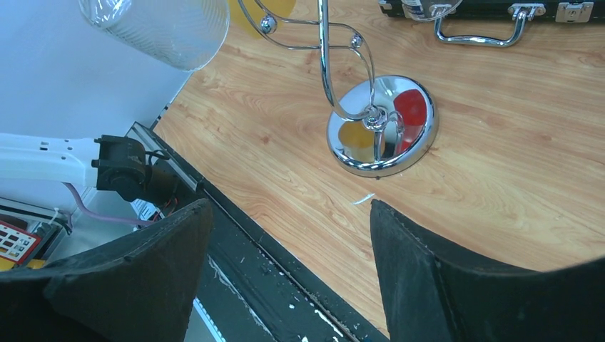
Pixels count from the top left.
Q1. In this image, is pixel <589, 85> over 200 millimetres away from the camera?
A1. yep

Q2. Estimate the camera's range to pixel <333, 194>.
A2. roughly 412 millimetres

Q3. Ranking pixel <481, 37> and pixel <464, 219> by distance from the camera, which comes out farther?
A3. pixel <481, 37>

Q4. For the log: distance between pixel <589, 85> and pixel <586, 151>?
A4. roughly 75 millimetres

Q5. Which of pixel <160, 81> and pixel <586, 151> is at the front, depth-wise?
A5. pixel <586, 151>

